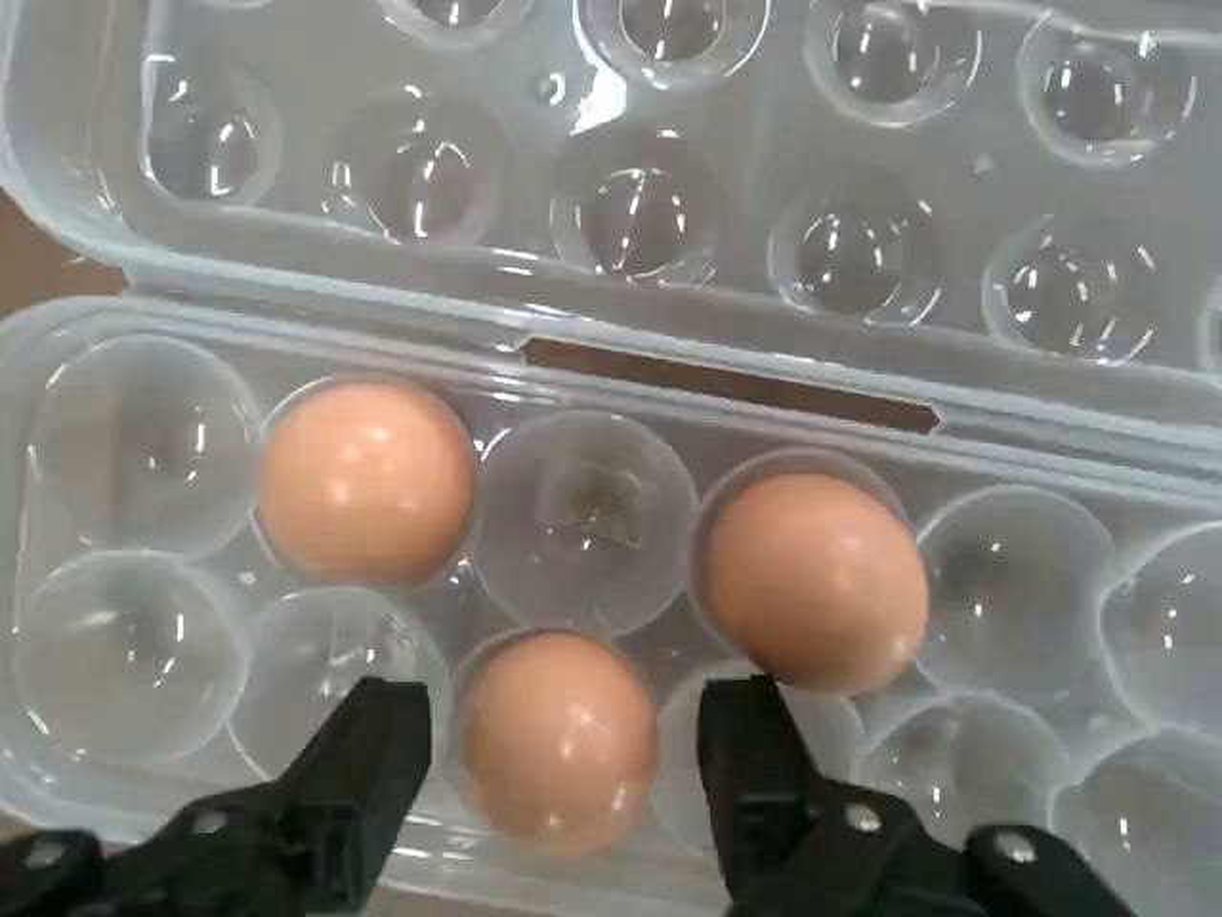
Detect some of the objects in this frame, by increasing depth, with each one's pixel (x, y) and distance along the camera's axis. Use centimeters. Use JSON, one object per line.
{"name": "brown egg", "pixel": [359, 480], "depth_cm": 13.6}
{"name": "brown egg", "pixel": [812, 577], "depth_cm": 14.0}
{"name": "brown egg", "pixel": [560, 740], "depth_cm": 14.2}
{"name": "clear plastic egg carton", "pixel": [1005, 209], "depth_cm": 16.0}
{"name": "clear plastic egg carton", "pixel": [159, 654], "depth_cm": 17.3}

